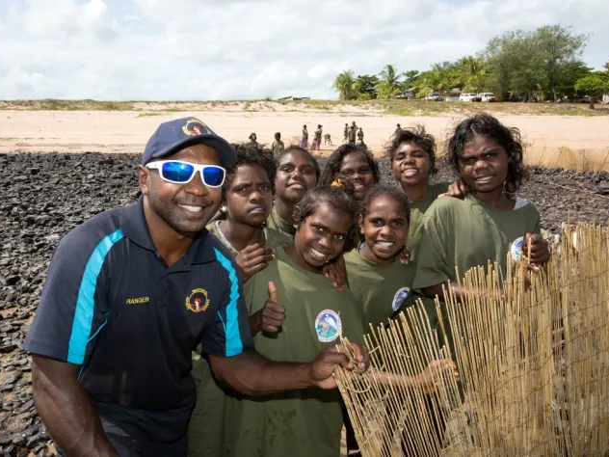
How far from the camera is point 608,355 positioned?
3.07 metres

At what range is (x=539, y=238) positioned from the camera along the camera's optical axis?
2.84m

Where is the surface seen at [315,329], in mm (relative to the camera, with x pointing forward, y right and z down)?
(2723, 54, 494)

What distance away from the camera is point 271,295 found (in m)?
2.67

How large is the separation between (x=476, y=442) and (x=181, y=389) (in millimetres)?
1352

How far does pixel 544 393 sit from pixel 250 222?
6.07ft

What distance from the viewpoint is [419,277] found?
125 inches

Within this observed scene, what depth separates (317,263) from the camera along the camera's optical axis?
2.87 metres

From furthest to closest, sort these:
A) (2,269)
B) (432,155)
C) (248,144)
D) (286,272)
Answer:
(2,269) → (432,155) → (248,144) → (286,272)

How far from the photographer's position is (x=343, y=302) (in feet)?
9.20

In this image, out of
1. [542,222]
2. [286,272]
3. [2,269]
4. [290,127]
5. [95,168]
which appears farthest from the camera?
[290,127]

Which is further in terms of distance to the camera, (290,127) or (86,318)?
(290,127)

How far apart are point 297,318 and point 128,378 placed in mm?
841

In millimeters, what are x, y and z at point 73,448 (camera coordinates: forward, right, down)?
(2007, -843, 804)

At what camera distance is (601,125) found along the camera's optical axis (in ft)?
115

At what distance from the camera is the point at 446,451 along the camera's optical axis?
2.60 meters

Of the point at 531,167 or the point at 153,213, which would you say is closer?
the point at 153,213

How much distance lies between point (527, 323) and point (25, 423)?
3.61 metres

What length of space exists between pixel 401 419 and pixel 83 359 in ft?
4.64

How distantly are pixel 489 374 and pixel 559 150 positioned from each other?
1649cm

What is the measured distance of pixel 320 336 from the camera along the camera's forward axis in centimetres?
272

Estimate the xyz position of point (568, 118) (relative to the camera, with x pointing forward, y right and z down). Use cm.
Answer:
(3912, 1838, -770)
